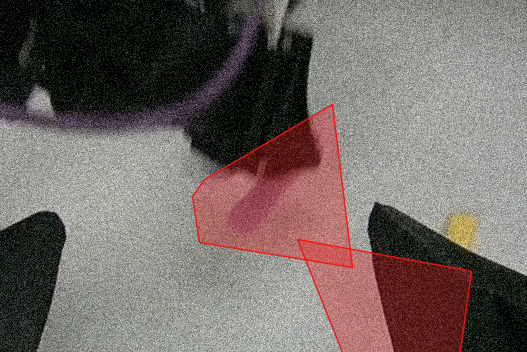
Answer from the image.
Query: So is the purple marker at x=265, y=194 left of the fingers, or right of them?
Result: Right, I think.
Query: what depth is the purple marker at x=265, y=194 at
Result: The purple marker at x=265, y=194 sits about 430mm away.
